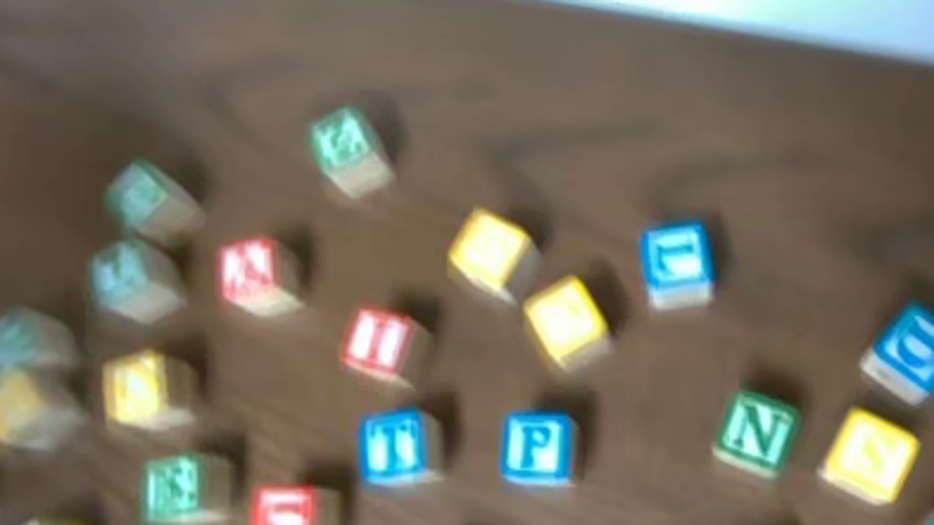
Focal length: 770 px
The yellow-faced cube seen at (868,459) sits 32.5 cm from the camera.
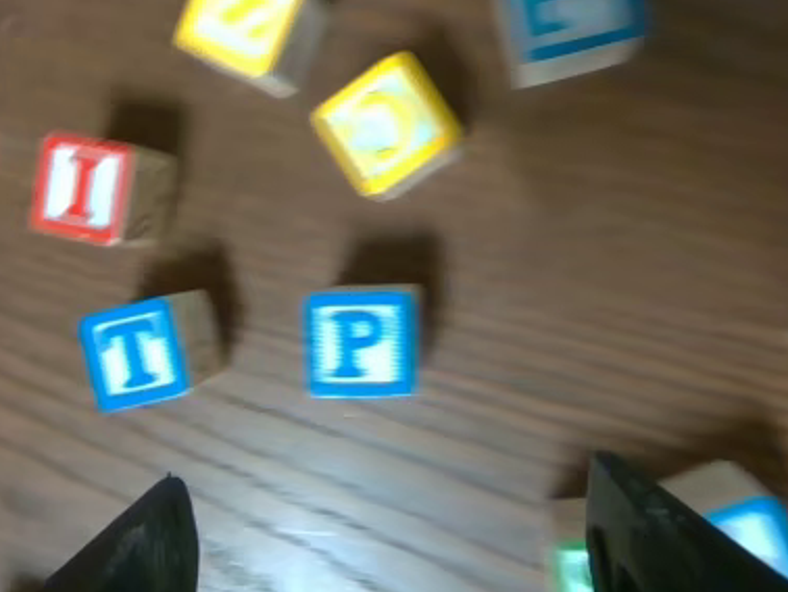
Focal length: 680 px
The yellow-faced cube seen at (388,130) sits 18.8 cm from the camera.
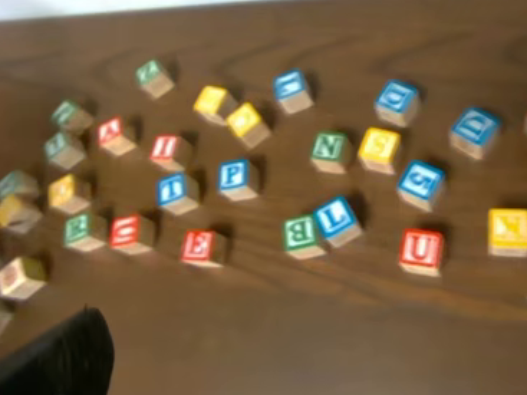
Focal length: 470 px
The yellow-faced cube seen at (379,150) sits 42.1 cm from the camera.
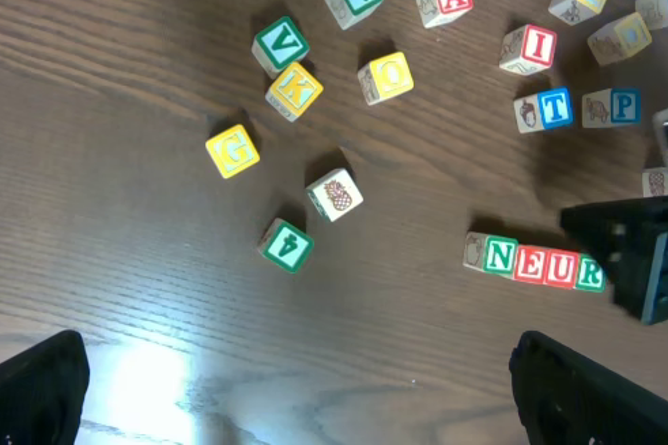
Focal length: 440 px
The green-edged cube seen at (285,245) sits 32.7 cm from the camera.
